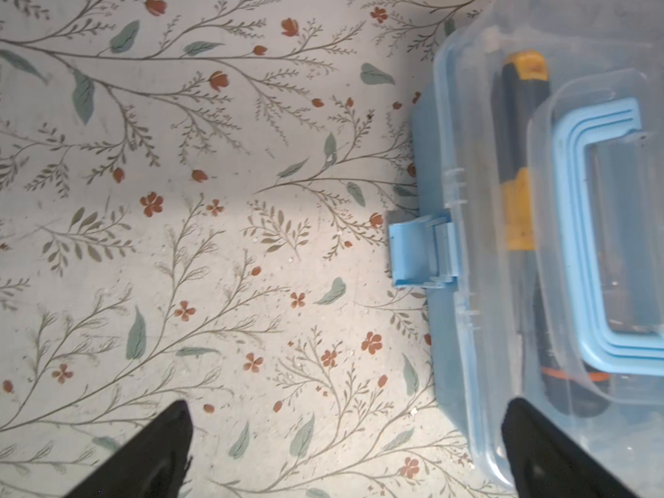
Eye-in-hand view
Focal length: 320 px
Looking at this photo, what's the depth of the spot at pixel (637, 112)? No need to be exact.
=> 15 cm.
Let me know the depth of the spot at pixel (44, 0). No need to be exact.
=> 25 cm.
Could you estimate how far the spot at pixel (358, 274) is from the camera? No need to be exact.
=> 26 cm.
i need the depth for the spot at pixel (336, 187)
No need to be exact.
=> 26 cm.
